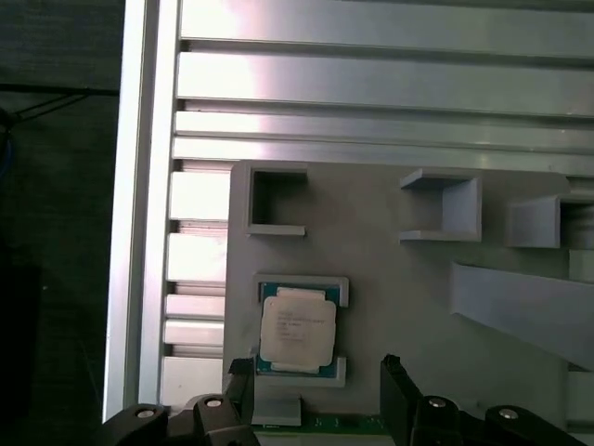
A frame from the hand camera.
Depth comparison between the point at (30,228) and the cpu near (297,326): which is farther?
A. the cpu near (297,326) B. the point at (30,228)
B
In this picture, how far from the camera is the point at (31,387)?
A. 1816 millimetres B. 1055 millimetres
B
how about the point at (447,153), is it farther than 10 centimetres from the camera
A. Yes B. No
A
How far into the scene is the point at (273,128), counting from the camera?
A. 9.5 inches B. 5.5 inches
A
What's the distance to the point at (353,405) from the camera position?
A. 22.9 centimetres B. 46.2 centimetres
A
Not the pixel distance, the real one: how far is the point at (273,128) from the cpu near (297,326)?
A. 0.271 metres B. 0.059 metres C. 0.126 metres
C
